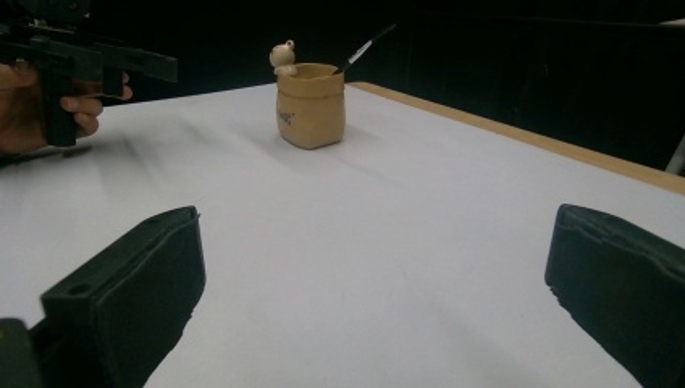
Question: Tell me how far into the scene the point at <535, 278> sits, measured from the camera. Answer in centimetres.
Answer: 21.8 centimeters

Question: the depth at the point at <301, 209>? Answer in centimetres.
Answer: 28.5 centimeters

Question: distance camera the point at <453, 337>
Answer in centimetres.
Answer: 18.0 centimeters

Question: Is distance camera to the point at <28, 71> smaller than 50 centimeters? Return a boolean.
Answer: true

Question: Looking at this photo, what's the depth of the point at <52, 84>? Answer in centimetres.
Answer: 33.8 centimeters

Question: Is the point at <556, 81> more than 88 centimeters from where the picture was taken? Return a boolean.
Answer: true

